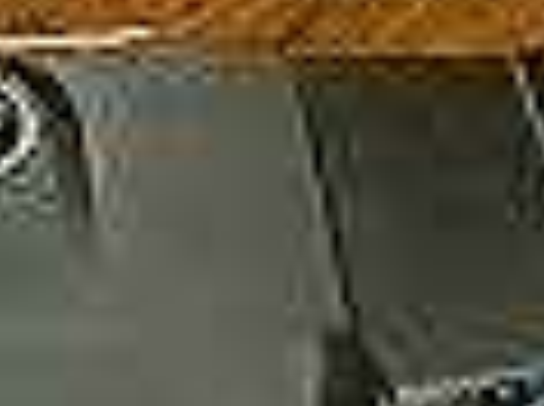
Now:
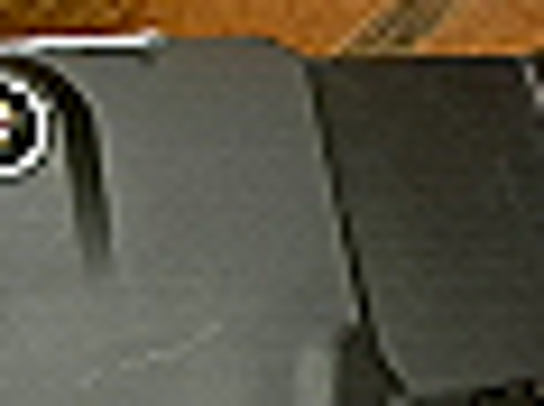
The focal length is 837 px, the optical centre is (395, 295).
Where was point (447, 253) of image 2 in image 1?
[435, 253]
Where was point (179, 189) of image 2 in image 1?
[166, 188]
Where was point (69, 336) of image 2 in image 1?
[54, 336]
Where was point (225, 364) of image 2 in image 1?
[212, 363]
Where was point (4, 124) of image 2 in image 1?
out of view
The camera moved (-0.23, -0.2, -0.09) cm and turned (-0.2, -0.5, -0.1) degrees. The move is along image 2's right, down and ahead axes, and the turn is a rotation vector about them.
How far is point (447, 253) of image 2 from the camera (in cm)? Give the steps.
In image 1: (435, 253)
Lens distortion: small
Corrected for the turn = (435, 253) rotated by (0.2, 0.5, 0.1) degrees = (442, 250)
Parallax in x = 442 - 447 = -5 px, too small to triangulate
Depth by eye ≈ 50.1 cm
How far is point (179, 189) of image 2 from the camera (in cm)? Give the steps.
In image 1: (166, 188)
Lens distortion: small
Corrected for the turn = (166, 188) rotated by (0.2, 0.5, 0.1) degrees = (174, 185)
Parallax in x = 174 - 179 = -5 px, too small to triangulate
Depth by eye ≈ 43.8 cm
